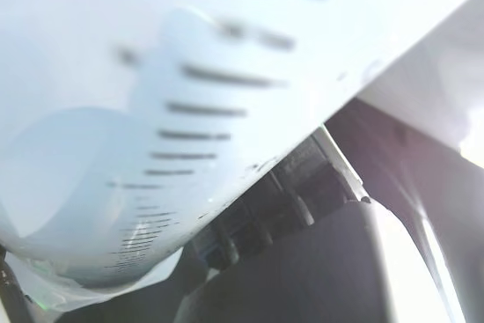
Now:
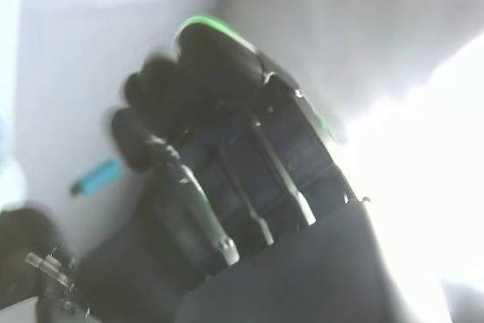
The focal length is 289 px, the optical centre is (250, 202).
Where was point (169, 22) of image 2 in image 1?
out of view
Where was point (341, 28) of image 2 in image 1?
out of view
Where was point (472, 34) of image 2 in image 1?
out of view
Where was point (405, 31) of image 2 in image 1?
out of view
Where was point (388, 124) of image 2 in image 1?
out of view
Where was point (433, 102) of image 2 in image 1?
out of view
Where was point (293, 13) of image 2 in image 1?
out of view
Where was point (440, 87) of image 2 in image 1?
out of view
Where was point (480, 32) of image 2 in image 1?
out of view
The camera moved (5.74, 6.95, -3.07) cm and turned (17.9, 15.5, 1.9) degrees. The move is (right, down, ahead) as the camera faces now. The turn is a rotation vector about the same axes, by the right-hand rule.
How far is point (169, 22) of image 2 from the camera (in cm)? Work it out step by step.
Match in image 1: out of view, so can't triangulate
Depth by eye ~ 30.0 cm
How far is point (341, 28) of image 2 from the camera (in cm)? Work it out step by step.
Match in image 1: out of view, so can't triangulate
Depth by eye ~ 36.2 cm
